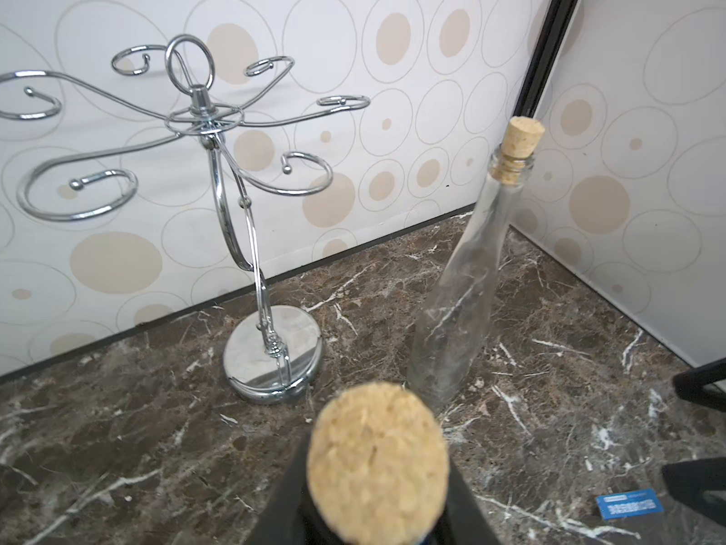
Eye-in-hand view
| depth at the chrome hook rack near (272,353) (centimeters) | 44 |
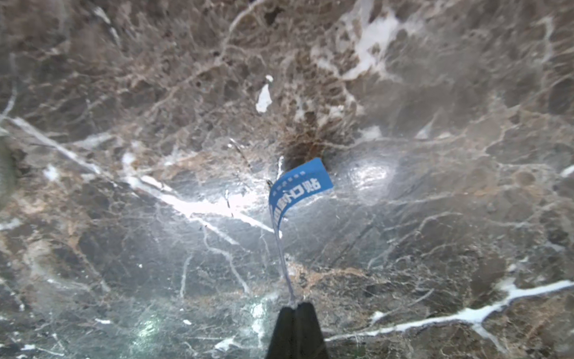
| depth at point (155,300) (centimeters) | 17 |
